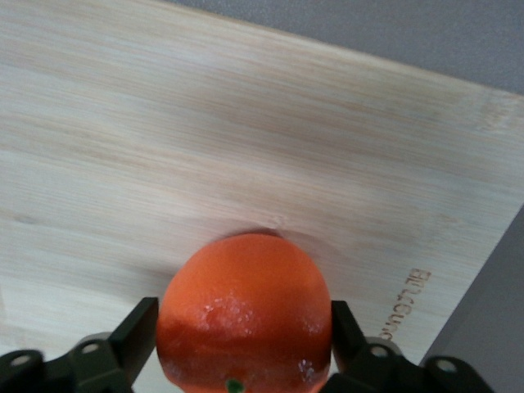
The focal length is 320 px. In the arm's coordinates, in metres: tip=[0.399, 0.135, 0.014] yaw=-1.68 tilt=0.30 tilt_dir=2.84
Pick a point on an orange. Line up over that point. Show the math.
Orange: at (246, 314)
Where the gripper would land: (246, 308)
Error right in the picture ≈ 0.007 m
Error up in the picture ≈ 0.039 m
Picture right, in the arm's axes = (cos(yaw), sin(yaw)) = (cos(-1.68), sin(-1.68)) = (-0.109, -0.994)
Picture up, in the arm's axes = (-sin(yaw), cos(yaw)) = (0.994, -0.109)
Move = error right × picture right + error up × picture up = 0.007 × (-0.109, -0.994) + 0.039 × (0.994, -0.109) = (0.038, -0.011) m
New position = tip + move = (0.399, 0.135) + (0.038, -0.011) = (0.437, 0.124) m
Length of the move = √(0.038² + (-0.011)²) = 0.040 m
Lined up already (within 0.02 m)? 0.040 ≥ 0.02, so no
